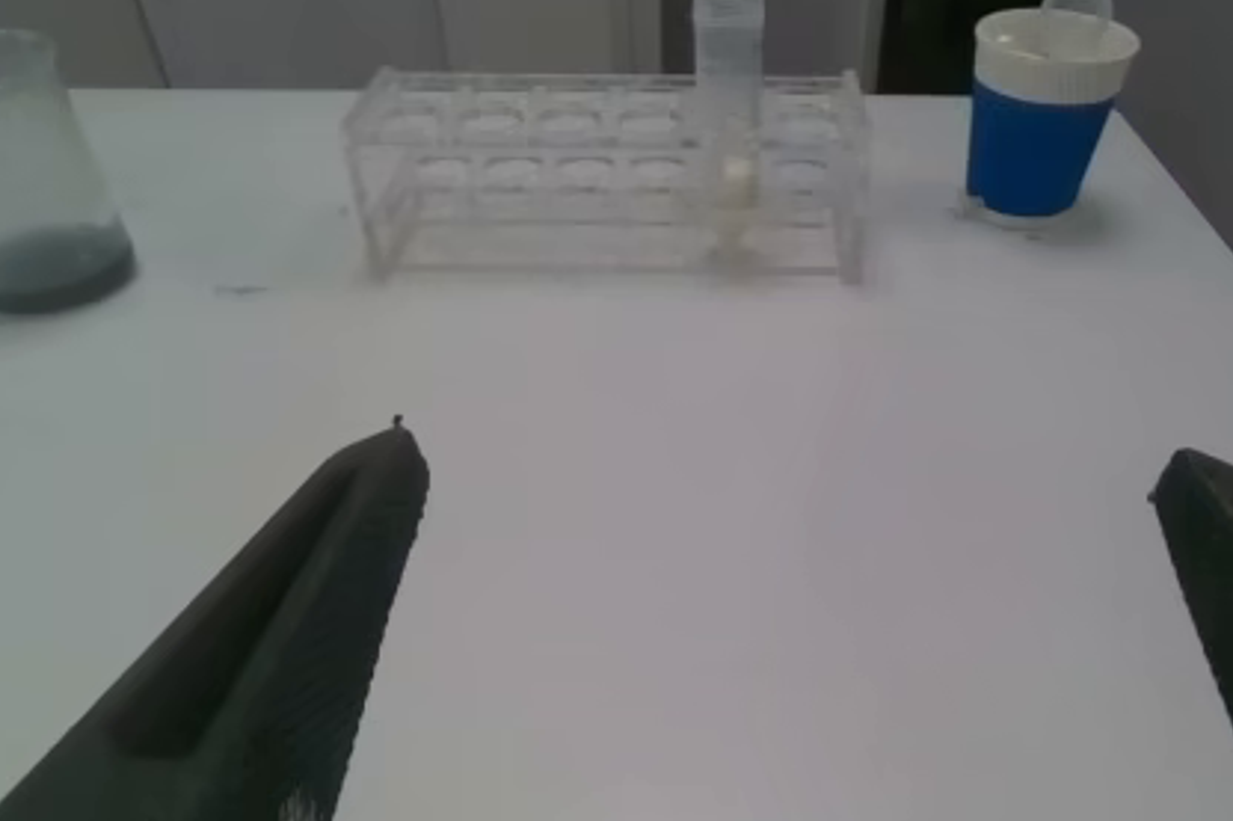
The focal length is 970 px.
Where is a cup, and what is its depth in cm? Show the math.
Location: (1056, 48)
Opposite edges: (974, 99), (1110, 109)
Size in the image = √((1110 − 974)² + (109 − 99)²) = 136 px
Physical size ≈ 6.6 cm
Distance from the camera = focal length × physical size / size in the image = 970 × 6.6 / 136 = 47.1 cm
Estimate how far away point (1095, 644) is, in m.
0.31
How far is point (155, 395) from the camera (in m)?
0.40
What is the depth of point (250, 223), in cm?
51.0
